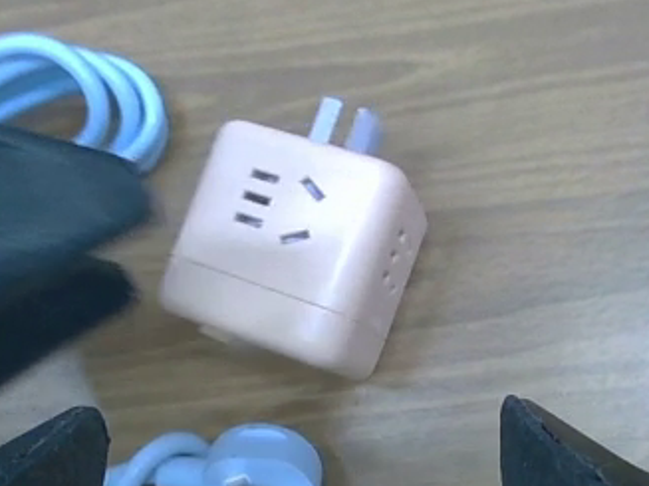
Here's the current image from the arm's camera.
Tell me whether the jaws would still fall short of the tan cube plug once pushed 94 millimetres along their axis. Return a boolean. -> false
